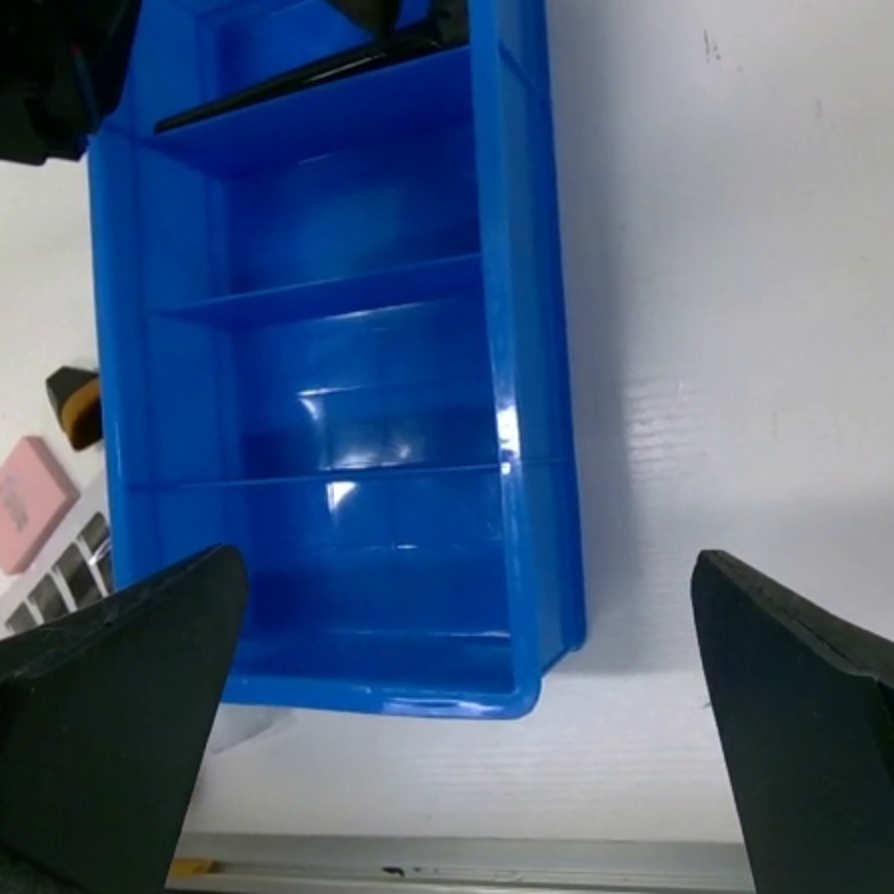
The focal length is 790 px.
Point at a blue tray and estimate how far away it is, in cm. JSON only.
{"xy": [333, 335], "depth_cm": 39.3}
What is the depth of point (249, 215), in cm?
41.0
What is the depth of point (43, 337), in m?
0.477
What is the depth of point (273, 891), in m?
0.427
